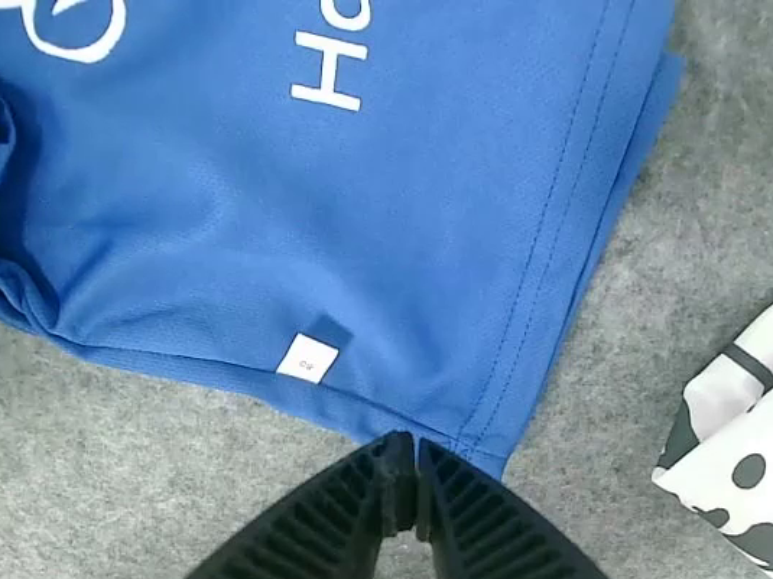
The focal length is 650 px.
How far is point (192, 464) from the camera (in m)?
0.242
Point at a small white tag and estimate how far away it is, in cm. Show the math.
Location: (307, 361)
Opposite edges: (287, 351), (326, 370)
Size in the image = √((326 - 287)² + (370 - 351)²) = 43 px
Physical size ≈ 1.4 cm
Distance = focal length · physical size / size in the image = 650 · 1.4 / 43 = 21.2 cm
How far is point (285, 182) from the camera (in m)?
0.193
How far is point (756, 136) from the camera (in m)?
0.190
